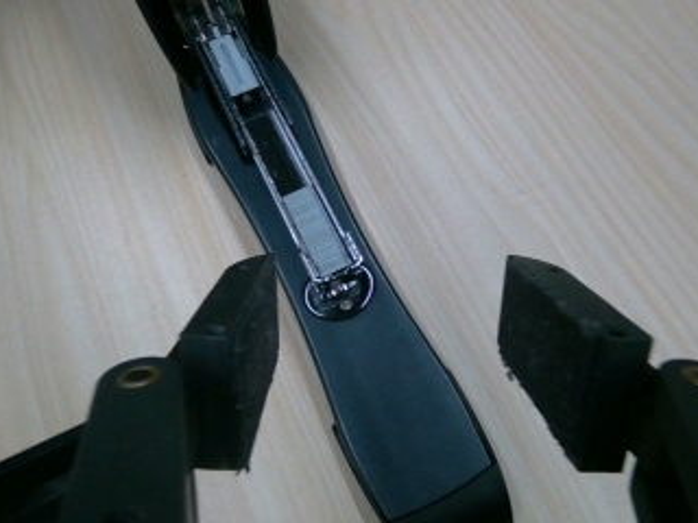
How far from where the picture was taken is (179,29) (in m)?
0.184

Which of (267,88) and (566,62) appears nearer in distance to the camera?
(267,88)

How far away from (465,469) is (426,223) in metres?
0.102

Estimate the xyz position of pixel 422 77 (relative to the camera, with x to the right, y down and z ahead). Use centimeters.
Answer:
(3.7, -9.2, 23.7)

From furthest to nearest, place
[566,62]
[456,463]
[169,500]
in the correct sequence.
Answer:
[566,62]
[456,463]
[169,500]

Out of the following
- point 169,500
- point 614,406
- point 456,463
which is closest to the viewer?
point 169,500

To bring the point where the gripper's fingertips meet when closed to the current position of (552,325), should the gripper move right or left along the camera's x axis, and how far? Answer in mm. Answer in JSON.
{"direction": "right", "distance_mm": 26}

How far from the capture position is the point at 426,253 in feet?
0.686

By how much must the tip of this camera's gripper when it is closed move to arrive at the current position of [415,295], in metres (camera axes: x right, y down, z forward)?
(0.020, 0.008, 0.091)

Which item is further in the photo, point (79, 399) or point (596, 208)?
point (596, 208)

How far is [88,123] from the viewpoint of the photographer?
0.231 metres

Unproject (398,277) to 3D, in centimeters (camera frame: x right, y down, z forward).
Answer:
(2.1, 0.7, 20.6)

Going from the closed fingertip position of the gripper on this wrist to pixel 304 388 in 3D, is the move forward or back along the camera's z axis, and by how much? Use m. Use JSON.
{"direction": "forward", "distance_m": 0.080}

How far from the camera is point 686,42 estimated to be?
9.55 inches

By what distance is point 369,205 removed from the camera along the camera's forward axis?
0.710ft

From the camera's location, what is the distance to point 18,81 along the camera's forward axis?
0.239 m

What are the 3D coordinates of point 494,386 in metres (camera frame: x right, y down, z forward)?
(0.059, 0.051, 0.192)

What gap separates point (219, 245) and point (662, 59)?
0.783 feet

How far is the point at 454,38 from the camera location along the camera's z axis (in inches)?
9.61

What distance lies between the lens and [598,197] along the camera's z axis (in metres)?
0.217

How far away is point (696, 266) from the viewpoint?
20.7cm

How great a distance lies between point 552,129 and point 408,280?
10.4cm

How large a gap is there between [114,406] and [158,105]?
0.206 m

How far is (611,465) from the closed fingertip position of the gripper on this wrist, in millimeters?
56

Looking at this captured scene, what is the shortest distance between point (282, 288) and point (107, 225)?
0.284 ft

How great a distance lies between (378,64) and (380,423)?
0.173 metres
